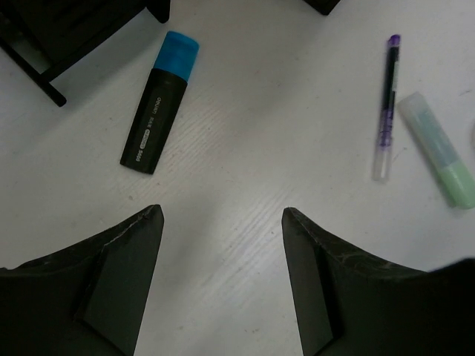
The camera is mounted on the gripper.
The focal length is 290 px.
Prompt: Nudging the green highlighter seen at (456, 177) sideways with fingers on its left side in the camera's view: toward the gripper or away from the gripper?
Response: away from the gripper

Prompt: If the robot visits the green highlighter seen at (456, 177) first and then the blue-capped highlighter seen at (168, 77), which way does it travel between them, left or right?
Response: left

